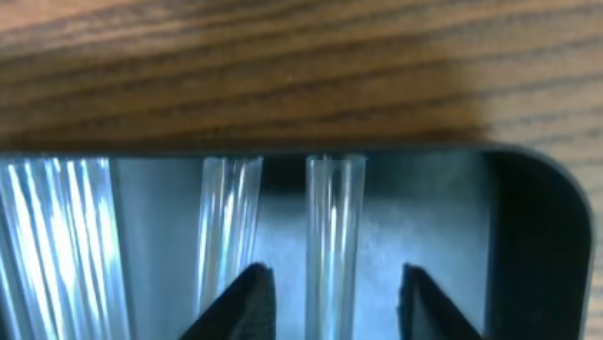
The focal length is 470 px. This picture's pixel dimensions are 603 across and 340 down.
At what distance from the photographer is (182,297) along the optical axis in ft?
0.54

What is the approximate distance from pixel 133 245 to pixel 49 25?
0.07 meters

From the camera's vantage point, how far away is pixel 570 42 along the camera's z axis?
126 millimetres

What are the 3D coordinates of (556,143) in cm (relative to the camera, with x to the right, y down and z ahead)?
(7.7, -0.8, 13.4)

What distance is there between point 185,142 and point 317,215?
4.8 cm

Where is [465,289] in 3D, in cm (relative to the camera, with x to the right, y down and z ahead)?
(5.3, 3.9, 14.9)

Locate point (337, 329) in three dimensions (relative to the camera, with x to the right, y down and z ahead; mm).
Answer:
(12, 53, 158)

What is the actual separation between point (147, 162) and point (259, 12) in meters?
0.06

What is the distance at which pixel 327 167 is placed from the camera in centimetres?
14.4

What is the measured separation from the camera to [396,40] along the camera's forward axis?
0.13 metres

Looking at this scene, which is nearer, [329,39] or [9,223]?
[329,39]

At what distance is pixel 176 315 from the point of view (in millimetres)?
165

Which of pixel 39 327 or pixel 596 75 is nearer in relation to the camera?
pixel 596 75

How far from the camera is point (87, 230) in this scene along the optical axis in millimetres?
157

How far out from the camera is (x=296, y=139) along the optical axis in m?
0.14

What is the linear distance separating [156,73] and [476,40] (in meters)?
0.10

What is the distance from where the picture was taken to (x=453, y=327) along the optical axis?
0.07m

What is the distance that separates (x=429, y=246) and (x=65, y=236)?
118mm

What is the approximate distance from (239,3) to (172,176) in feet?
0.19

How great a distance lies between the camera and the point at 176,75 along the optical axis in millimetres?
144
